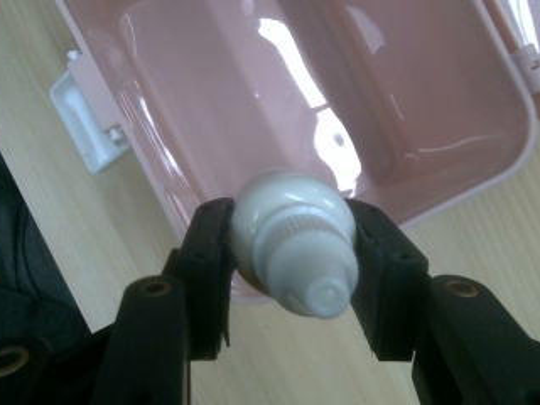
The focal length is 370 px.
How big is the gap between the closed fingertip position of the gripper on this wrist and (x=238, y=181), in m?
0.171

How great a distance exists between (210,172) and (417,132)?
0.148 metres

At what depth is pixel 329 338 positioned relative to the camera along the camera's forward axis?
289 millimetres

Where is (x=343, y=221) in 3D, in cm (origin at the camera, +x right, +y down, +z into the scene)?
(1.7, 0.5, 8.9)

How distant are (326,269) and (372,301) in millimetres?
17

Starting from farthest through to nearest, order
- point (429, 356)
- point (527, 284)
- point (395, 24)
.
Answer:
point (527, 284) → point (395, 24) → point (429, 356)

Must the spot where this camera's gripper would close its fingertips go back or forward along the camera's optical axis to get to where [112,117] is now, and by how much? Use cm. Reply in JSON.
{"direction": "forward", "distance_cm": 3.5}

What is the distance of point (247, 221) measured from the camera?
0.285 ft

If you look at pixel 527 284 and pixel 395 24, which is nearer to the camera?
pixel 395 24

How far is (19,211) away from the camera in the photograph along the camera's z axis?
0.376 metres

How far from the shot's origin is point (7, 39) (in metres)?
0.264

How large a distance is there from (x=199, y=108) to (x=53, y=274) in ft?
0.826

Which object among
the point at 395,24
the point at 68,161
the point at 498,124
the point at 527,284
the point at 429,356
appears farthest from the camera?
the point at 527,284

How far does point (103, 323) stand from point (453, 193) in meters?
0.255

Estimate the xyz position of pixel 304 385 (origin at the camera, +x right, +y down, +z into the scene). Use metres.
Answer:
(0.027, 0.144, 0.289)

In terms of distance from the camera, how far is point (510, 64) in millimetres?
154

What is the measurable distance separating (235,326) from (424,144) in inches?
7.46

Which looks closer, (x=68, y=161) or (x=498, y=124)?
(x=498, y=124)

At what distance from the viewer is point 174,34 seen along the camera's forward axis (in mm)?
273

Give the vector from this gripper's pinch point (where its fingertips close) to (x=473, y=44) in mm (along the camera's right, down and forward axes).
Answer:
(87, -77, 54)

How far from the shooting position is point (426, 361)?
0.071m

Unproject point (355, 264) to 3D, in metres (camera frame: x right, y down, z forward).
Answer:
(0.017, 0.013, 0.076)

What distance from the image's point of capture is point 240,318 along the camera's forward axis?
0.930ft

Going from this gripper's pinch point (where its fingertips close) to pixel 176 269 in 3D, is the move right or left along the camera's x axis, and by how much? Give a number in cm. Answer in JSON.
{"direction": "left", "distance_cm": 2.2}

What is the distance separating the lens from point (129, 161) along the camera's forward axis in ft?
0.896

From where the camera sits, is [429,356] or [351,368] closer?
[429,356]

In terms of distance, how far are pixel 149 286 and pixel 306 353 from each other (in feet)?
0.814
